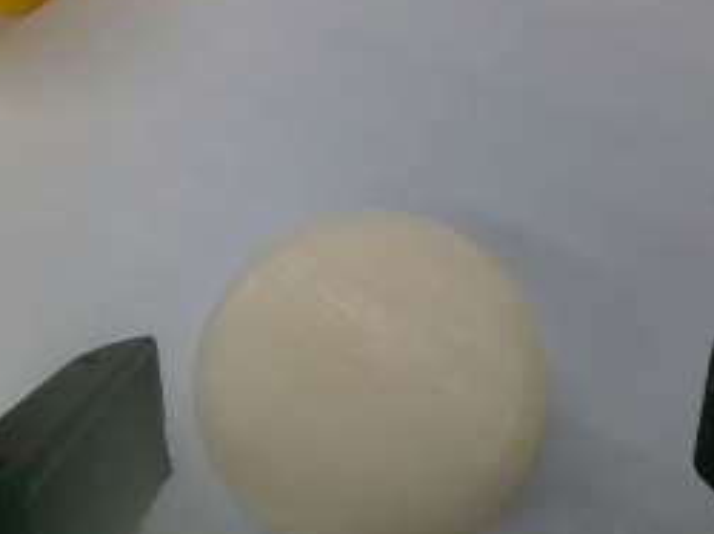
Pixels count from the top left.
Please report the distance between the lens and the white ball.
about 11.0 centimeters
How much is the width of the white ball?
about 6.3 centimeters
